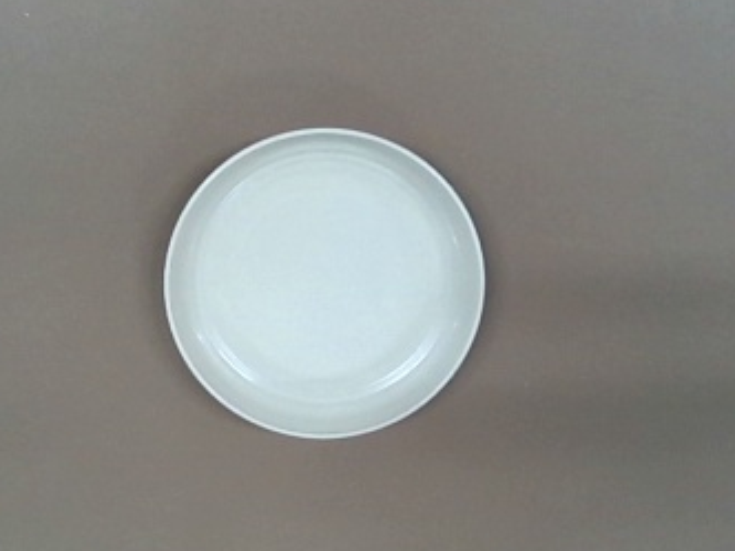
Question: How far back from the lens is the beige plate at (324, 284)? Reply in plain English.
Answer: The beige plate at (324, 284) sits about 0.551 metres away.

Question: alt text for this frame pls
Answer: An empty, round, pale dish with a raised rim on a plain grey-brown surface.

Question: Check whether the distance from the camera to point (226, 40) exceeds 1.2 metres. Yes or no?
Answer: No.

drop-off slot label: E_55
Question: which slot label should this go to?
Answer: It should go to slot E_55.

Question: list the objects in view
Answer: one round plate

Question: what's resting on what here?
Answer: plate on a brownish surface

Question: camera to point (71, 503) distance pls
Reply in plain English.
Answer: 0.579 metres from the camera.

